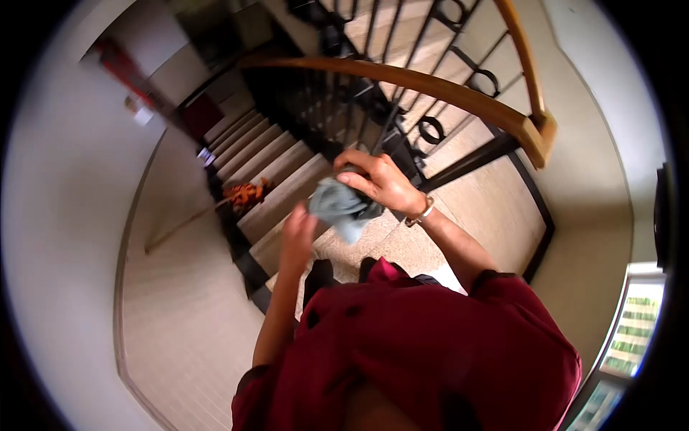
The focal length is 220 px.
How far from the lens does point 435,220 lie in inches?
11.68

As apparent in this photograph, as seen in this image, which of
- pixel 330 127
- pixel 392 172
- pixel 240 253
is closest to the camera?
pixel 392 172

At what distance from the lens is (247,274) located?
1384 millimetres

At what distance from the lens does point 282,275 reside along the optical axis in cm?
33.2

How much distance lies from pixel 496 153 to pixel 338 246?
0.97 metres

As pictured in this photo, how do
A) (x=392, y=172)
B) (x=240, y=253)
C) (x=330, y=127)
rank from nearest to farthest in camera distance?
1. (x=392, y=172)
2. (x=330, y=127)
3. (x=240, y=253)

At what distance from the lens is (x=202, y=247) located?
1.09 m

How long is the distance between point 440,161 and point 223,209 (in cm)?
165.3

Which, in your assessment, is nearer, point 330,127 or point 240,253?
point 330,127

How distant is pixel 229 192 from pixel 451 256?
1727mm

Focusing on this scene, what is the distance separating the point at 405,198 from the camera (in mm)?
293

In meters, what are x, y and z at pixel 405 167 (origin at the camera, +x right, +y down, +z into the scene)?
(0.364, -0.268, 1.105)

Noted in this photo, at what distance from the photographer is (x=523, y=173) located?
1414 mm

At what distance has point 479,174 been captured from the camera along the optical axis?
1378mm

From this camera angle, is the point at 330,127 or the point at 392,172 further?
the point at 330,127

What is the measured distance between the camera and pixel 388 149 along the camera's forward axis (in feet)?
4.16

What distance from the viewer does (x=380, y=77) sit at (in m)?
0.61

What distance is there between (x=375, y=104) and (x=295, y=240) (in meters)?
0.68

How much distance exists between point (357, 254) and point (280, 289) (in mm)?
964

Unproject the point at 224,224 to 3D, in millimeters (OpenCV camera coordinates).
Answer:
(-916, 52, 1630)

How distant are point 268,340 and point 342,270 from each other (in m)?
0.96

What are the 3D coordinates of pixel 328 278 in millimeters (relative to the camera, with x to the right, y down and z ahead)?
(-36, 247, 875)
